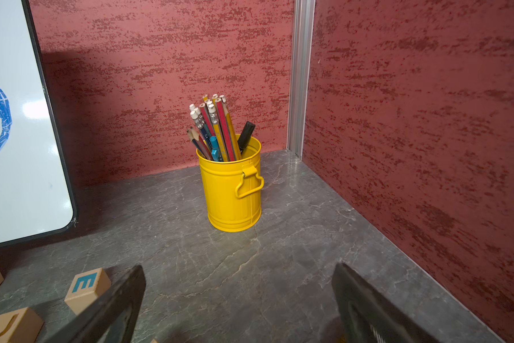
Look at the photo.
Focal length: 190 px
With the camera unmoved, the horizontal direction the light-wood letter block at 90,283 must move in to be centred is right.
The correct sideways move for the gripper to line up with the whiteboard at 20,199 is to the left.
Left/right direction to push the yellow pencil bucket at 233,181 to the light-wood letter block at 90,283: left.
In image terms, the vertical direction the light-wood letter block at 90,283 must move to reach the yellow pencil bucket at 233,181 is up.
